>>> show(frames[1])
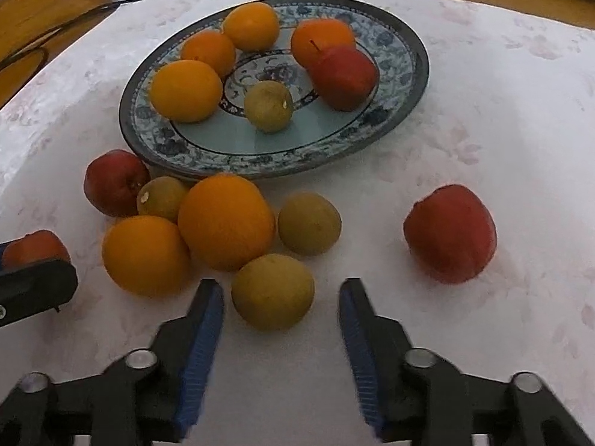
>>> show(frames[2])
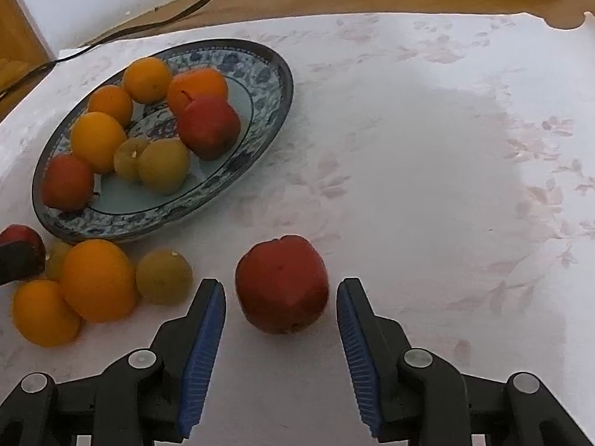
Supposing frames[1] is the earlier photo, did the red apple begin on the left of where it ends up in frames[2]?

Yes.

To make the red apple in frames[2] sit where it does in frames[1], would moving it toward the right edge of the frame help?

No.

